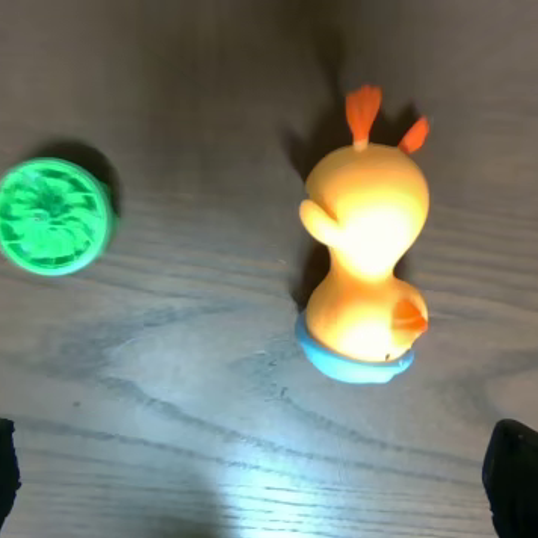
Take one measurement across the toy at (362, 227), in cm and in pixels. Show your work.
Real span: about 12.1 cm
Edge pixels: (361, 381), (364, 87)
Apparent span = sqrt((364 - 361)^2 + (381 - 87)^2) = 294 px
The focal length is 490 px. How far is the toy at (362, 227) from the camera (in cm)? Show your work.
Distance from the camera = focal length * real span / apparent span = 490 * 12.1 / 294 = 20.2 cm
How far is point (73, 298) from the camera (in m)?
0.246
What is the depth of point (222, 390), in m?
0.255
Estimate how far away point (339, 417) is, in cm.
25.9
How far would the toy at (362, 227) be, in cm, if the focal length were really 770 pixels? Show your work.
Distance from the camera = focal length * real span / apparent span = 770 * 12.1 / 294 = 31.7 cm
